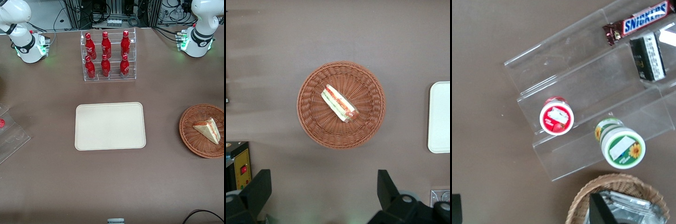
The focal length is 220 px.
hand lateral shift for the similar red-and-white bottle at (556, 117) (millimeters; positive means left) = -34
Gripper-view vertical move to the similar red-and-white bottle at (556, 117) = up
the similar red-and-white bottle at (556, 117) depth along approach from fingertips (millimeters) = 200
